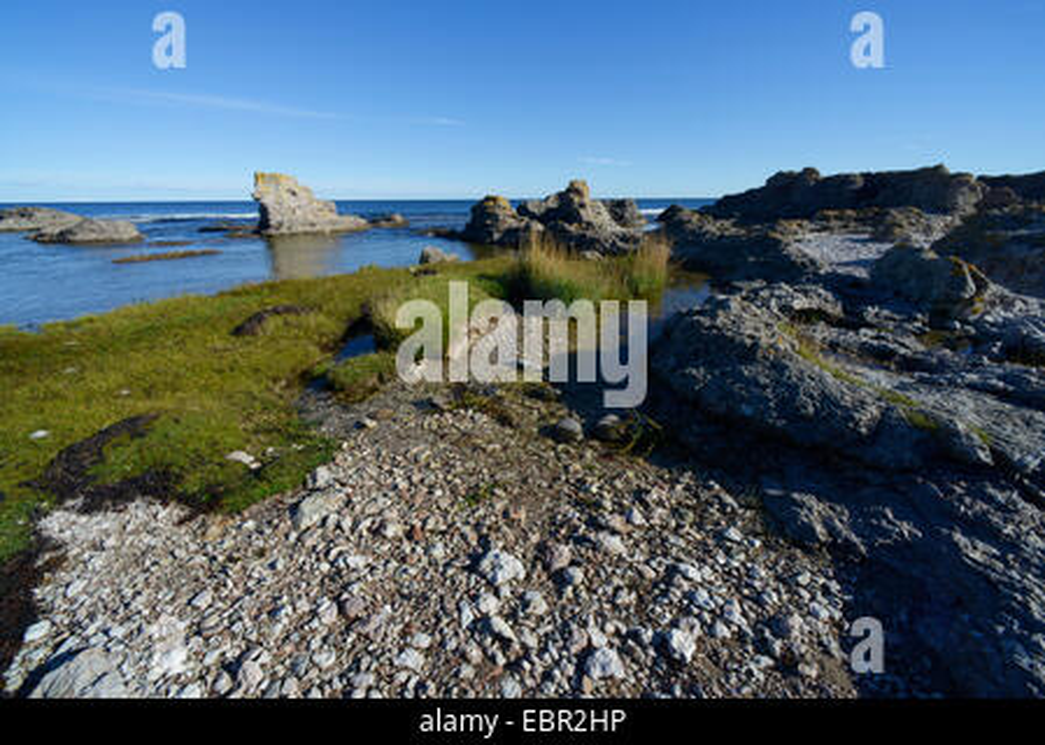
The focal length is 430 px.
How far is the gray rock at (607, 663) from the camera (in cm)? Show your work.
Edge pixels: (584, 665), (623, 665)
Real size: about 27.5 cm
Size in pixels = 623 - 584 = 39 px
Distance = focal length * real size / size in pixels = 430 * 27.5 / 39 = 303.2 cm
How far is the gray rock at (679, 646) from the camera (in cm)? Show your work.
Edge pixels: (679, 628), (679, 663)
Real size: about 25.6 cm
Size in pixels = 663 - 628 = 35 px
Distance = focal length * real size / size in pixels = 430 * 25.6 / 35 = 314.5 cm
